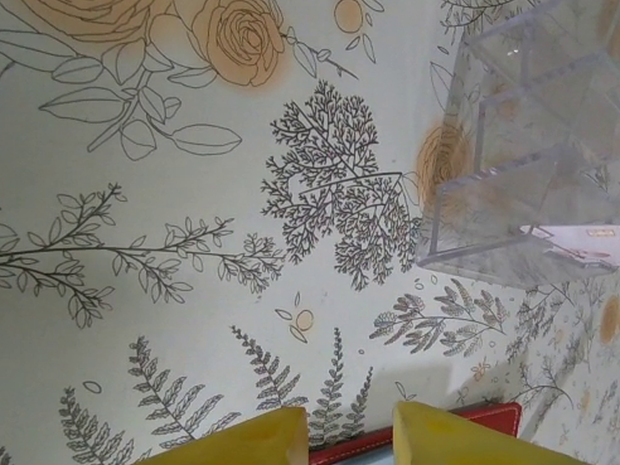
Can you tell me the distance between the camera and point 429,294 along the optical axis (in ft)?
0.691

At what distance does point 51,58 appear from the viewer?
111mm

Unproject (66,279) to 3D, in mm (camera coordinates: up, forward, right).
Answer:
(-11, 118, -57)

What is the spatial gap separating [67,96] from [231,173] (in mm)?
45

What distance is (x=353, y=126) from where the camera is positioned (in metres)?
0.170

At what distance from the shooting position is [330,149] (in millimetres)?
165

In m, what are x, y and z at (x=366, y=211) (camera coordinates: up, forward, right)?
(0.008, 0.179, 0.021)

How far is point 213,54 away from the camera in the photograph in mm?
135

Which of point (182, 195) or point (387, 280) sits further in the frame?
point (387, 280)

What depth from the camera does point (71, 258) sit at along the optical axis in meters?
0.118

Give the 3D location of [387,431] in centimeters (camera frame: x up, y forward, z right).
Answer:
(-8.3, 20.0, 3.2)

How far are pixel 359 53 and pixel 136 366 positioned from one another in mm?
120

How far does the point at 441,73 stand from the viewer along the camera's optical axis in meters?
0.197

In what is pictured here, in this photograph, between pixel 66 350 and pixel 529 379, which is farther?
pixel 529 379

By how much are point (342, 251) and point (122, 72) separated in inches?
3.52

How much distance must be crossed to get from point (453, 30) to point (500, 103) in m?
0.036

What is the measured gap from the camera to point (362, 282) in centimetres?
18.2

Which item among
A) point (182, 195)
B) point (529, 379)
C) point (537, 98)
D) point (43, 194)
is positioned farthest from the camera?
point (529, 379)

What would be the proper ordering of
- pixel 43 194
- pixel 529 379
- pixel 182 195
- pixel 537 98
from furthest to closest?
pixel 529 379, pixel 537 98, pixel 182 195, pixel 43 194

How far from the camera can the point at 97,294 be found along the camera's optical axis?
123 mm

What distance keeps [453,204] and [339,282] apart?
0.193ft

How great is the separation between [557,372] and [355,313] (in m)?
0.210

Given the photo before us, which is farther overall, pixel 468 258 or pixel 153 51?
pixel 468 258
